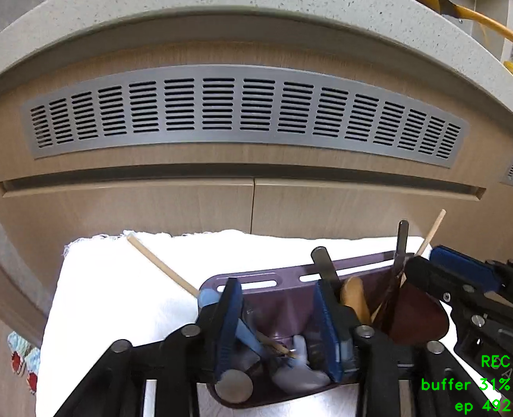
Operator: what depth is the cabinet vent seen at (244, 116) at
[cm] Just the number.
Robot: 22.4
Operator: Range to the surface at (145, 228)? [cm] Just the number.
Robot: 30.5
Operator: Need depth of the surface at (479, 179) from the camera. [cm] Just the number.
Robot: 29.0
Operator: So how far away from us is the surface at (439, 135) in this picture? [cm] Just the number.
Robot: 24.0
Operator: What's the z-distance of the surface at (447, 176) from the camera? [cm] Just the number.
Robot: 28.4
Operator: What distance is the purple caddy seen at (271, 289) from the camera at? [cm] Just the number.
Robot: 15.9
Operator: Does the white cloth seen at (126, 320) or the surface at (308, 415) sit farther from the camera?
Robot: white cloth seen at (126, 320)
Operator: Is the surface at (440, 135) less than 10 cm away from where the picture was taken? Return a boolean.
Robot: false
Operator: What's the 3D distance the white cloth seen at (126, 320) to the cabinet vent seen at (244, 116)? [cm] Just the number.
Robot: 25.1
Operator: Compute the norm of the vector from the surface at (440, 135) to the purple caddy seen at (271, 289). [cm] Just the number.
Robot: 29.0
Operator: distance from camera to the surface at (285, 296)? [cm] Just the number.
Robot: 16.3
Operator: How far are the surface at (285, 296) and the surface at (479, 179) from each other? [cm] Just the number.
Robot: 41.1
